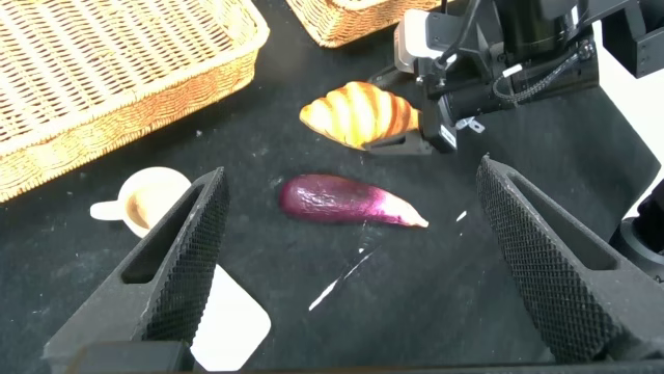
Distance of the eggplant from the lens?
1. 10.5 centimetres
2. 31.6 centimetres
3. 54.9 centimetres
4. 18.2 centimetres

2

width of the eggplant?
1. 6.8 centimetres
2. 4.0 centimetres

2

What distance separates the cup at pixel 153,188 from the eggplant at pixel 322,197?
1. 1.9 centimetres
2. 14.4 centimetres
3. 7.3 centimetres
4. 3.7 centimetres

2

